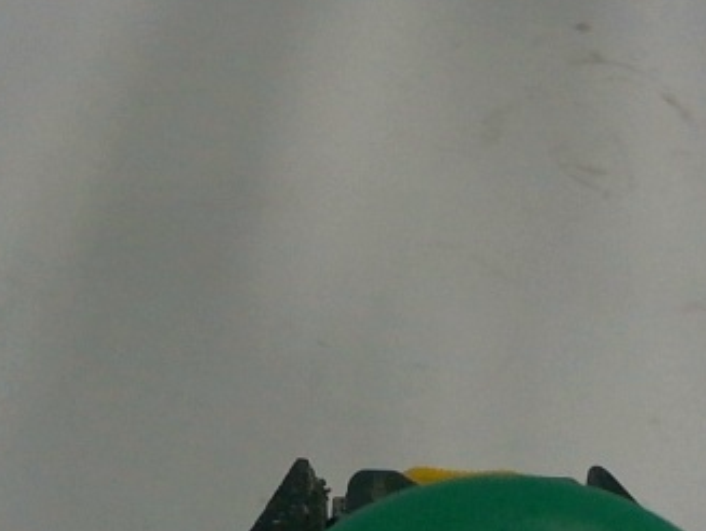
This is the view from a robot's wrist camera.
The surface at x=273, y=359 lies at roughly 26.7 cm from the camera.
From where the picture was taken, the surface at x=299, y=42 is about 35.7 cm away.
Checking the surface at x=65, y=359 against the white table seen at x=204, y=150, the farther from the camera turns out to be the white table seen at x=204, y=150.
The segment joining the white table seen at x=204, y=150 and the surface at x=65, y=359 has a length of 9.4 cm.
